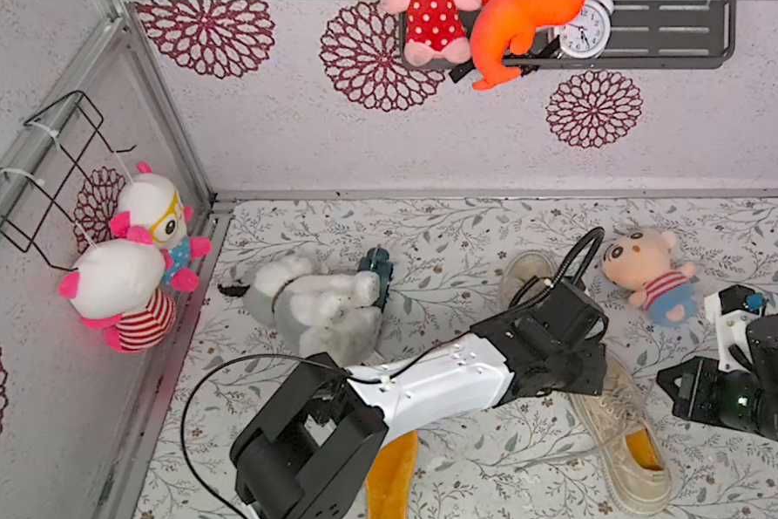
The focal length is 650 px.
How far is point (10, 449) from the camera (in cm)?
77.1
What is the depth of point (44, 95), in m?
0.832
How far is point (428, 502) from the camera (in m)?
0.874
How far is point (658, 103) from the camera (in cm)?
114.3
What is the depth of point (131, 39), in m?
0.986
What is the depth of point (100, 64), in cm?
92.6
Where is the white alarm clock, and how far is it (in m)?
(588, 36), 0.919 m
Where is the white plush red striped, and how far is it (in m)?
(113, 288), 0.867 m
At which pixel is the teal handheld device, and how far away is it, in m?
(376, 260), 1.020 m
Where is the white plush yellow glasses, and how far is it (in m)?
(151, 210), 0.946 m
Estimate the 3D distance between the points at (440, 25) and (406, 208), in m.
0.414
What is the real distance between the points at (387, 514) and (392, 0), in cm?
68.1
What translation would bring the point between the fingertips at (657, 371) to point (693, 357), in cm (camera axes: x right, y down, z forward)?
0.9, -3.2, -10.0
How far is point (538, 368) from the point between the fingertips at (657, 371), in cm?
16.7
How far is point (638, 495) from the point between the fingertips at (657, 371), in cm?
18.8
